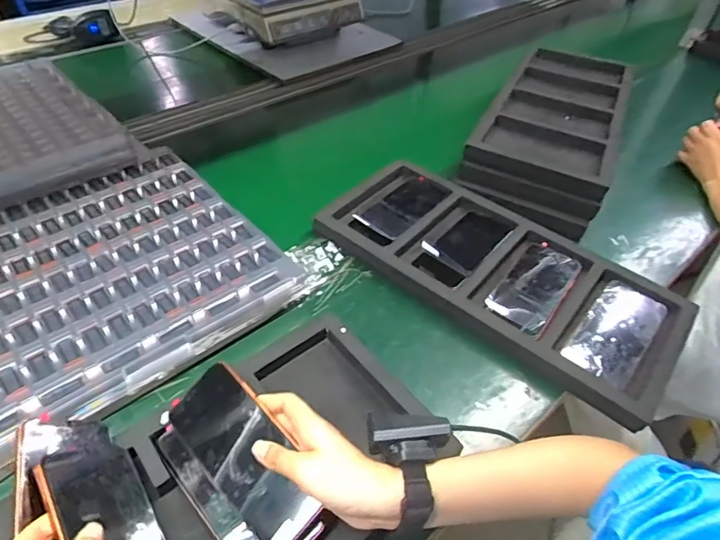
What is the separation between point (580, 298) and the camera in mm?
654

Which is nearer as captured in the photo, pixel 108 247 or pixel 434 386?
pixel 434 386

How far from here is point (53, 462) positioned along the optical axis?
39.6cm

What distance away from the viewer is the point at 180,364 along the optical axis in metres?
0.528

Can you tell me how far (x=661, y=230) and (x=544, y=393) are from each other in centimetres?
41.6

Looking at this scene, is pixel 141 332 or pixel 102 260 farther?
pixel 102 260

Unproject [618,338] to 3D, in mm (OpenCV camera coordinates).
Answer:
(318, 84, 597)

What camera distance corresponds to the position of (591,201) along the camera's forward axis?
728mm

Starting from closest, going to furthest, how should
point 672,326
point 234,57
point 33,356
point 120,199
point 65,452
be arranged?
point 65,452
point 33,356
point 672,326
point 120,199
point 234,57

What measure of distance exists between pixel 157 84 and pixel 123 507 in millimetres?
1210

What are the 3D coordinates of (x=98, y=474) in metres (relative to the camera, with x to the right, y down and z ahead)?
(-0.223, 0.175, 0.414)

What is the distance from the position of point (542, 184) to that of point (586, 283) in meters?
0.177

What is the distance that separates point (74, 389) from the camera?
48.5 cm

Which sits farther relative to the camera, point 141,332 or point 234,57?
point 234,57

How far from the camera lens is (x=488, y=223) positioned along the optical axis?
2.460 ft

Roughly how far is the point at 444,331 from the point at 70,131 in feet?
2.141

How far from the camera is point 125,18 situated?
136.1 centimetres

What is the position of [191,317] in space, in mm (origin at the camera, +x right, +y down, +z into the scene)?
(-194, 55, 557)

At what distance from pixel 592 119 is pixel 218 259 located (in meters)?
0.689

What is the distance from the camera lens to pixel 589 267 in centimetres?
68.1

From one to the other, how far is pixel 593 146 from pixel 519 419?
491mm

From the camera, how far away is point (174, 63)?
52.11 inches

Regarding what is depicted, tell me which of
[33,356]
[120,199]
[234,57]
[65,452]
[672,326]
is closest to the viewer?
[65,452]
